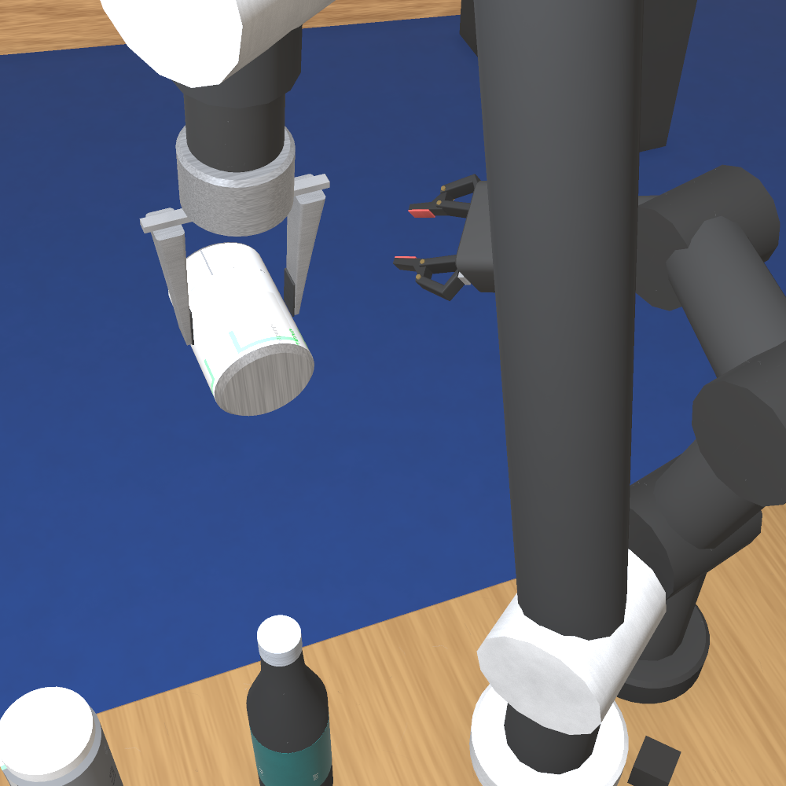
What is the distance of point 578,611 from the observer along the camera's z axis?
0.769 metres

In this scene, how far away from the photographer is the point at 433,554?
200.2 centimetres

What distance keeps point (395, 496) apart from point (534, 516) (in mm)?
1376

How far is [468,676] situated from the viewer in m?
1.030

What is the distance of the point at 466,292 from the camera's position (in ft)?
8.050

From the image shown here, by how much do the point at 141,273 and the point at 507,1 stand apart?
2075 mm

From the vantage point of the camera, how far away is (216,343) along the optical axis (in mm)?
801

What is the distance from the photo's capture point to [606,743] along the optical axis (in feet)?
3.119

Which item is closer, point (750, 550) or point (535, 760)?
point (535, 760)

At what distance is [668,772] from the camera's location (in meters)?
0.939

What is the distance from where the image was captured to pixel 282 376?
81.5 centimetres

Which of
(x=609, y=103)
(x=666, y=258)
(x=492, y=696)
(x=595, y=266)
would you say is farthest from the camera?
(x=492, y=696)

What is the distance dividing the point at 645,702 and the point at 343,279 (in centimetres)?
159.0

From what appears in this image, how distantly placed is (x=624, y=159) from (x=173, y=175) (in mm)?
2289

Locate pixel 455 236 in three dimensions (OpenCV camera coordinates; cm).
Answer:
(13.8, -34.6, 257.9)

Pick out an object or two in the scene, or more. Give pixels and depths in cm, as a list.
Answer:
- jar [55,742]: 82.6 cm
- can [244,332]: 79.5 cm

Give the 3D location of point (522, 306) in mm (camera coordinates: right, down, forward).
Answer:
(67, -45, 608)

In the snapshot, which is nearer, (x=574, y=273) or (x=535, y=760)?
(x=574, y=273)
